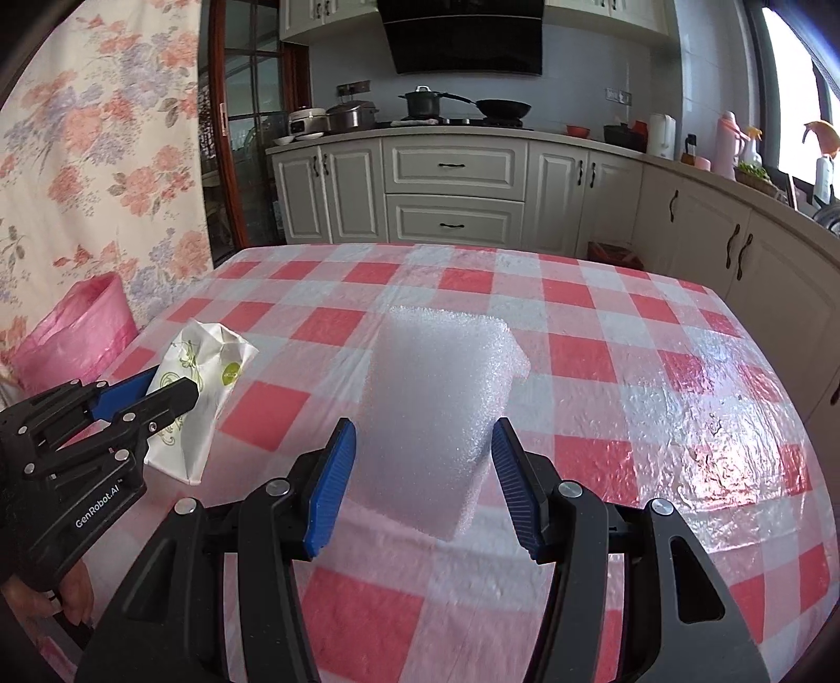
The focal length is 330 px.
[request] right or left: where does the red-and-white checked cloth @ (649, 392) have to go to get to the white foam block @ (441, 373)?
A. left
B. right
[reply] A
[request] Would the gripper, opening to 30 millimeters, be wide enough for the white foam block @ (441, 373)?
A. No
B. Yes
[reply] A
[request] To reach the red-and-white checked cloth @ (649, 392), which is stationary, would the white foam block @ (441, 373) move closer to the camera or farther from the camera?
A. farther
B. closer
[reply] A
